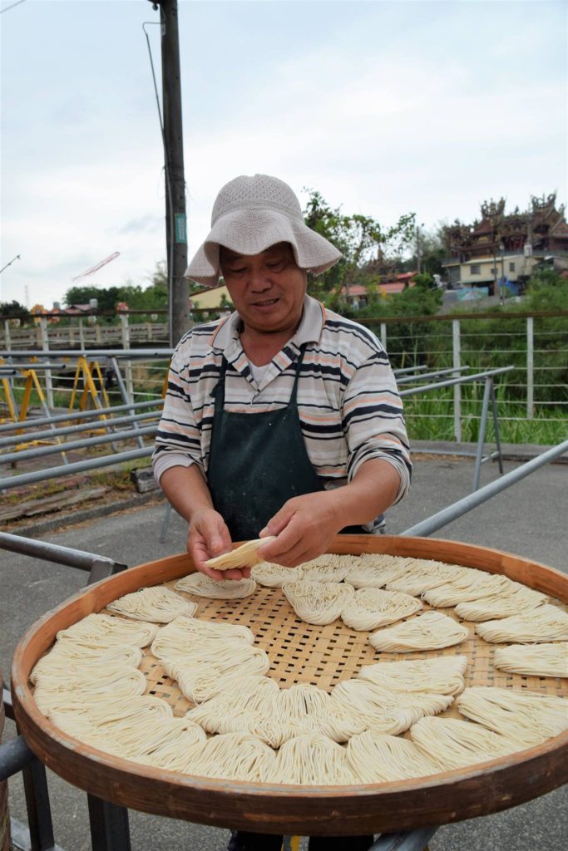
Measured from the camera, the man at (275,395) is 2.4 m away.
The distance between the lens and the white crocheted bucket hat is 2.3 m.
The distance between the lens and the spot at pixel (422,686) is 1.8 m.
